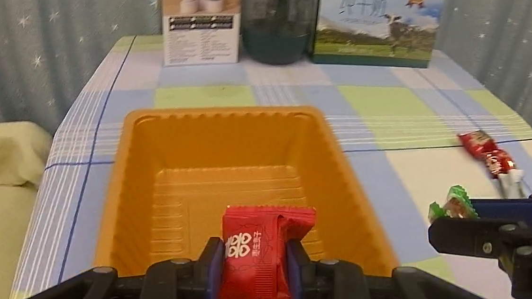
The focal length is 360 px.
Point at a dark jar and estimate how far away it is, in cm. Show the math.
Pixel: (277, 19)
Endpoints: (243, 14), (310, 19)
Span in pixels = sqrt((310 - 243)**2 + (19 - 14)**2) = 67 px
Physical span ~ 11.7 cm
Distance from the camera = focal length * physical span / span in pixels = 360 * 11.7 / 67 = 62.9 cm
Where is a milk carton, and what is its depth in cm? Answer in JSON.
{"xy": [376, 12], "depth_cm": 59.8}
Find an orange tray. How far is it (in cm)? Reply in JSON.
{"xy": [217, 126], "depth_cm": 37.7}
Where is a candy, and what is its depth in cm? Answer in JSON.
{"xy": [453, 202], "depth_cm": 17.1}
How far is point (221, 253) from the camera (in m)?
0.13
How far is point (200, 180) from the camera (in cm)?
38.2
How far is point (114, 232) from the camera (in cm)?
24.0
